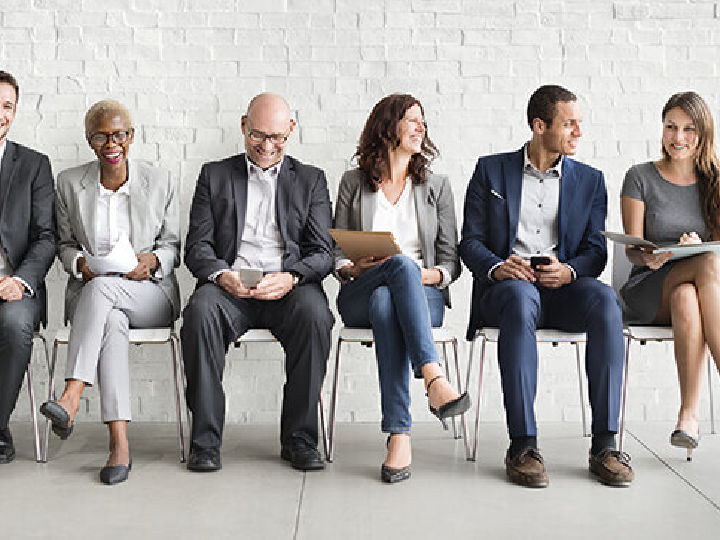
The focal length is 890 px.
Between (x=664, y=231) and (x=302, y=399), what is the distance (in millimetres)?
1580

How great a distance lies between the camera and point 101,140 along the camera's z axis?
3.59 metres

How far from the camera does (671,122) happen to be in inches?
139

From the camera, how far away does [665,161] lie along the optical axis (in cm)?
364

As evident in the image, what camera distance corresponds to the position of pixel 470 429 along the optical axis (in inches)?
155

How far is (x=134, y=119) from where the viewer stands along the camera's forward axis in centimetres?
405

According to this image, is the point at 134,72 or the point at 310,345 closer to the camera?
the point at 310,345

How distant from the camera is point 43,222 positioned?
366cm

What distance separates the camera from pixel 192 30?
13.2 ft

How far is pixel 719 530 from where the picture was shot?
8.40 feet

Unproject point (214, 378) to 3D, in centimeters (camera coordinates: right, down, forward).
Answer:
(-54, 40, 326)

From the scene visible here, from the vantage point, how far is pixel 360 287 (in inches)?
132

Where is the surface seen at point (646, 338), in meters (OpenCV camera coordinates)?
(1.08, 0.26, 3.39)

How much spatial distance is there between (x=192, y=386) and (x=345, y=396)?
1053 millimetres

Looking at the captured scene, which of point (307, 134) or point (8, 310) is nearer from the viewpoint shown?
point (8, 310)

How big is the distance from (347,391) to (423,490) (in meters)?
1.20

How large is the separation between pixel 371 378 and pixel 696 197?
63.4 inches

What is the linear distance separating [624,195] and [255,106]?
5.00ft

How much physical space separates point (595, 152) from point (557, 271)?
1006 mm

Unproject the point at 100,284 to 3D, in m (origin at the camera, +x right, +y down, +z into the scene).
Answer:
(-0.97, 0.06, 3.29)
